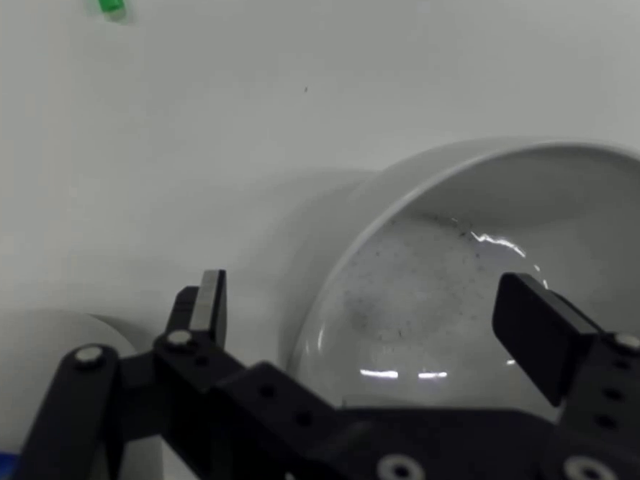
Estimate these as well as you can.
Depth-wise, which is further back, pixel (638, 193) or pixel (469, 200)? Return JSON.
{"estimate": "pixel (469, 200)"}
Could you tell me how far apart pixel (469, 200) and pixel (24, 242) really are in cm? Return JSON.
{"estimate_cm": 18.3}
Next, the distance between pixel (210, 37) and pixel (638, 193). (in cm) Return JSON.
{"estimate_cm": 15.7}
how far away is pixel (134, 345) from the camera in this shot
(in cm) Return JSON.
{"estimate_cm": 21.1}
